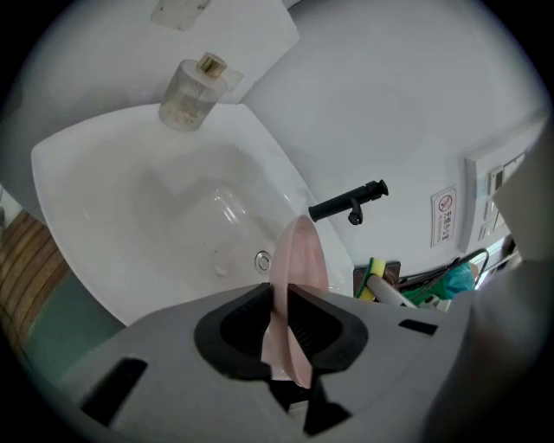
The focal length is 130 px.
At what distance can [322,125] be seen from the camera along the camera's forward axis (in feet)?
0.936

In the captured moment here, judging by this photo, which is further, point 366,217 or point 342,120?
point 366,217

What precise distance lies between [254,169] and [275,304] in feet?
0.804

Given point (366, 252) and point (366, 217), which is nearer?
point (366, 217)

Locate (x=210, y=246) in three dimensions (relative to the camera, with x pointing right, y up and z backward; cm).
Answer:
(-12.3, -4.6, -22.5)

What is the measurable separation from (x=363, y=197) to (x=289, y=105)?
0.981 feet

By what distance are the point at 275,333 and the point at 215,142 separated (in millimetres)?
267

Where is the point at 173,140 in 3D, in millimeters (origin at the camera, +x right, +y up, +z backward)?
(-132, 104, -125)

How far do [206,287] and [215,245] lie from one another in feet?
0.259

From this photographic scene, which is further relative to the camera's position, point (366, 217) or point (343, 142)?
point (366, 217)

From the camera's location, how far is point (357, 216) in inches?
8.69

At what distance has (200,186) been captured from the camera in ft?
0.704

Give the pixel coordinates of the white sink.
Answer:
(112, 190)

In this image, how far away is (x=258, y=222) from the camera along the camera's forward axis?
31.5 centimetres

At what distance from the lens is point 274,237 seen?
343 millimetres

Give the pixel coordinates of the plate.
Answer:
[299,254]

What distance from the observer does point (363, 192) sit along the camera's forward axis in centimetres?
26.2

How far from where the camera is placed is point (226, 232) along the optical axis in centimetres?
25.6

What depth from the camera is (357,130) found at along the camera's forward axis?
10.42 inches
